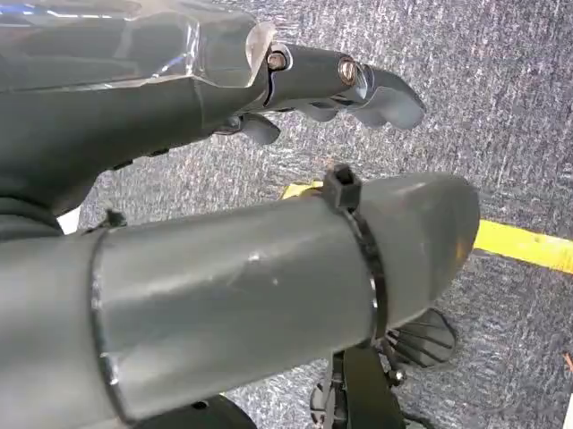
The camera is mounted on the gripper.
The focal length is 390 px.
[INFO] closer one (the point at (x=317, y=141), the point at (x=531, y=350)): The point at (x=531, y=350).
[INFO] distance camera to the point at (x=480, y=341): 53.0 centimetres.
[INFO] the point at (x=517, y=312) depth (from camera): 50.3 centimetres.
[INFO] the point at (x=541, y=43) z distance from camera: 48.1 centimetres.
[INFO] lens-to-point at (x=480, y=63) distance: 52.4 centimetres.
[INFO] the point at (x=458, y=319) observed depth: 54.5 centimetres.
